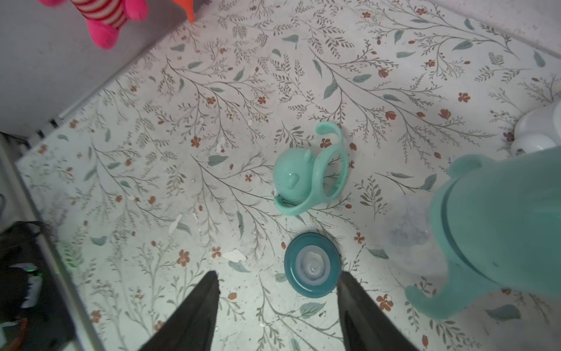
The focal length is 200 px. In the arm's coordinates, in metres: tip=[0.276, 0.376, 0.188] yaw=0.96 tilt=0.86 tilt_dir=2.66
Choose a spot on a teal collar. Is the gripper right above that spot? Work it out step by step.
Teal collar: pixel (311, 264)
Going straight down, the gripper lands at: (296, 269)
Error right in the image ≈ 0.018 m
Error up in the image ≈ 0.005 m
Image right, in the arm's axes = (cos(yaw), sin(yaw)) = (cos(0.96), sin(0.96)) = (0.574, 0.819)
Image up, in the arm's axes = (-sin(yaw), cos(yaw)) = (-0.819, 0.574)
Move = error right × image right + error up × image up = 0.018 × (0.574, 0.819) + 0.005 × (-0.819, 0.574) = (0.006, 0.018) m
Target = tip + move = (0.276, 0.376) + (0.006, 0.018) = (0.282, 0.394) m
Length of the move = √(0.006² + 0.018²) = 0.019 m
Lined up (within 0.02 m)? 0.019 < 0.02, so yes
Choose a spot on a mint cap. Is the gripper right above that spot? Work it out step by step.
Mint cap: pixel (291, 179)
Going straight down, the gripper lands at: (296, 269)
Error right in the image ≈ -0.002 m
Error up in the image ≈ 0.094 m
Image right, in the arm's axes = (cos(yaw), sin(yaw)) = (cos(0.96), sin(0.96)) = (0.574, 0.819)
Image up, in the arm's axes = (-sin(yaw), cos(yaw)) = (-0.819, 0.574)
Move = error right × image right + error up × image up = -0.002 × (0.574, 0.819) + 0.094 × (-0.819, 0.574) = (-0.078, 0.052) m
Target = tip + move = (0.276, 0.376) + (-0.078, 0.052) = (0.198, 0.428) m
Length of the move = √((-0.078)² + 0.052²) = 0.094 m
Lined up (within 0.02 m)? 0.094 ≥ 0.02, so no
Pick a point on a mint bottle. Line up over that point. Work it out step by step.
Mint bottle: pixel (500, 231)
Going straight down, the gripper lands at: (296, 269)
Error right in the image ≈ 0.112 m
Error up in the image ≈ 0.023 m
Image right, in the arm's axes = (cos(yaw), sin(yaw)) = (cos(0.96), sin(0.96)) = (0.574, 0.819)
Image up, in the arm's axes = (-sin(yaw), cos(yaw)) = (-0.819, 0.574)
Move = error right × image right + error up × image up = 0.112 × (0.574, 0.819) + 0.023 × (-0.819, 0.574) = (0.045, 0.105) m
Target = tip + move = (0.276, 0.376) + (0.045, 0.105) = (0.321, 0.481) m
Length of the move = √(0.045² + 0.105²) = 0.114 m
Lined up to begin with (within 0.02 m)? 0.114 ≥ 0.02, so no
